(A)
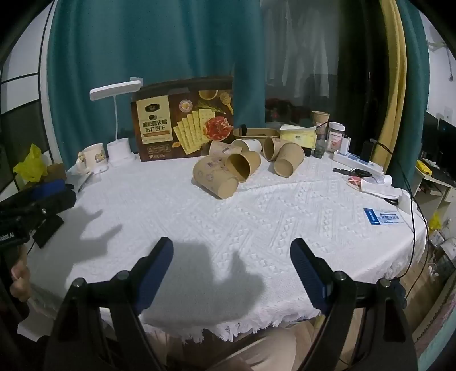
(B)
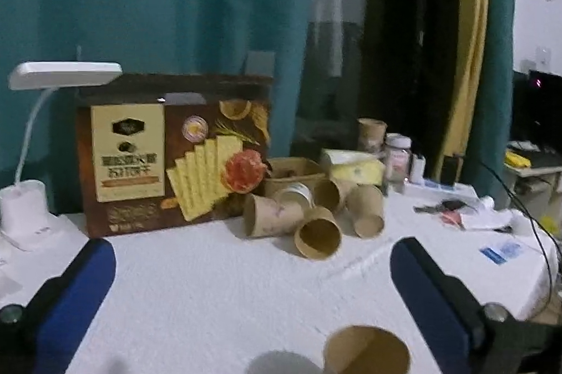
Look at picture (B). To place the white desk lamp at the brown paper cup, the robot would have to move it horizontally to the right in the image.
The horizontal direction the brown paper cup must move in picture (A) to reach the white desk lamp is left.
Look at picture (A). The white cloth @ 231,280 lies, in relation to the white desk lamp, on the right side of it in the image.
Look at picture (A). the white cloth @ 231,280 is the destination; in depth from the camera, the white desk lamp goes closer
